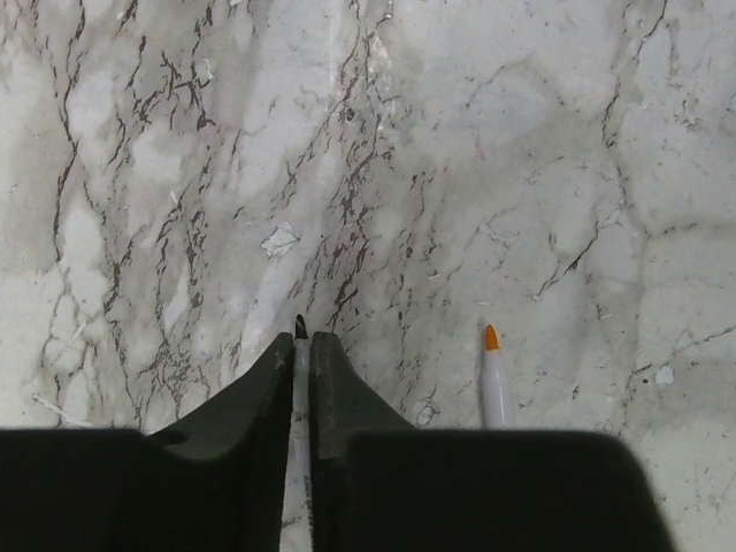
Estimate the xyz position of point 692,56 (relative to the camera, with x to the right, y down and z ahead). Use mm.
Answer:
(94, -64, 152)

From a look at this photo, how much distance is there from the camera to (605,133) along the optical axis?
152 millimetres

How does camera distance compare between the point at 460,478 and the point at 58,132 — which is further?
the point at 58,132

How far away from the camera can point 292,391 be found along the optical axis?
141mm

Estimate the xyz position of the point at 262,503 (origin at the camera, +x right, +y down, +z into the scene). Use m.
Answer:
(-0.018, 0.039, 0.084)

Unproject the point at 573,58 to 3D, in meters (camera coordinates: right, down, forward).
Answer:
(0.060, -0.064, 0.151)

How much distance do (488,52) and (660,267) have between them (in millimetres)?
82

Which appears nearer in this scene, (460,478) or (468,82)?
(460,478)

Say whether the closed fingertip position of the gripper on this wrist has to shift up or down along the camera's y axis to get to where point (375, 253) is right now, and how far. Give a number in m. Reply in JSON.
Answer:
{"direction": "up", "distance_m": 0.027}

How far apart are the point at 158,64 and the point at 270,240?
6.3 cm

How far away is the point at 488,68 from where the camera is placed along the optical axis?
15.0 centimetres

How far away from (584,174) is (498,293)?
43 mm

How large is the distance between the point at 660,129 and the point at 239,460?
0.499 feet

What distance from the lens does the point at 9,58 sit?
144mm

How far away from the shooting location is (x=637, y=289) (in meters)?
0.15

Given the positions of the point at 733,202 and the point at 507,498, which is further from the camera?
the point at 733,202

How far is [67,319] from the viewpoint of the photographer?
0.15m

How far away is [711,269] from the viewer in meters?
0.16

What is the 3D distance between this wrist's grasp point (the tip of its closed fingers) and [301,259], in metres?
0.03

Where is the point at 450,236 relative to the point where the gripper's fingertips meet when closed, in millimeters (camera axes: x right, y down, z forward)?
(43, -32, 4)

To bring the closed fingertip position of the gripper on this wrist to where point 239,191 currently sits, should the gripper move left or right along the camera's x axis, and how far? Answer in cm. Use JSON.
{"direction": "left", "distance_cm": 2.0}

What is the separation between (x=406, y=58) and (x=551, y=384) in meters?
0.11

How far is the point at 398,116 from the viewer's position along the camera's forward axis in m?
0.15

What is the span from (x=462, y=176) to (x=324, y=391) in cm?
8.2

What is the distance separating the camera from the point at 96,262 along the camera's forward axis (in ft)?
0.49
